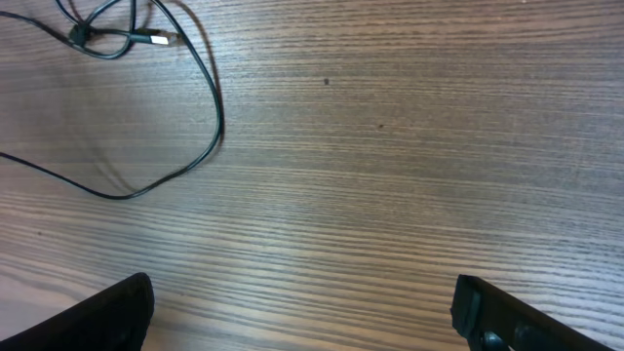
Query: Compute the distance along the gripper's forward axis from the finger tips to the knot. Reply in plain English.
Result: The knot is 18.2 centimeters ahead.
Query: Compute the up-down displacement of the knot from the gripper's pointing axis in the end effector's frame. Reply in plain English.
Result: Offset is 7.1 centimeters up.
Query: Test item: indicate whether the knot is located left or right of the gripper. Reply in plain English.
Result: Confirmed: left.
